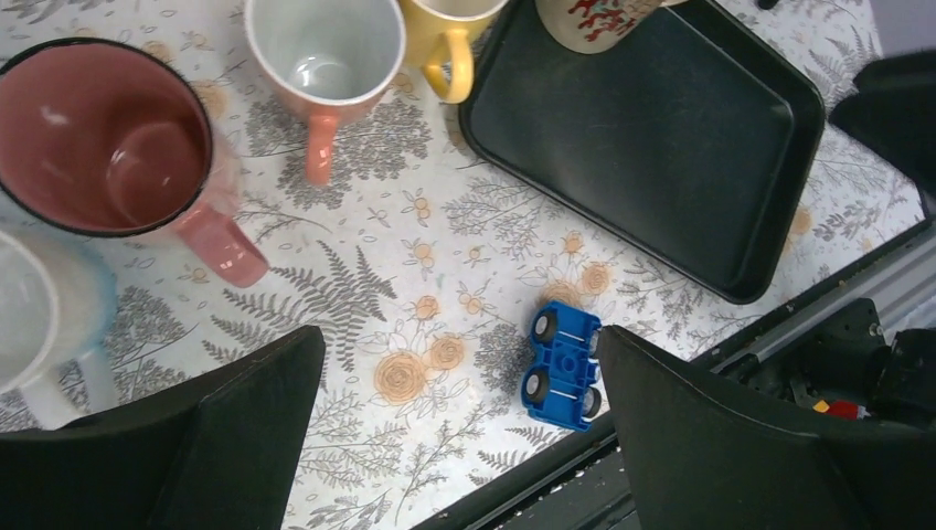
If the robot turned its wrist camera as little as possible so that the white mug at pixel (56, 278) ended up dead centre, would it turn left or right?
left
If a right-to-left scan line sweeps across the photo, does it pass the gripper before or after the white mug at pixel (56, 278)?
before
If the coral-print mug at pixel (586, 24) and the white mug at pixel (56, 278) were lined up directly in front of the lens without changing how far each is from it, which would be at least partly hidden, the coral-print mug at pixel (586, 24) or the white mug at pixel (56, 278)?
the coral-print mug
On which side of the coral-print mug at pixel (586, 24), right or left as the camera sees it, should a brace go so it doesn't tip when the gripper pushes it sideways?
right
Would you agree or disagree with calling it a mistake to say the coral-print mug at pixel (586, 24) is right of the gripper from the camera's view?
disagree
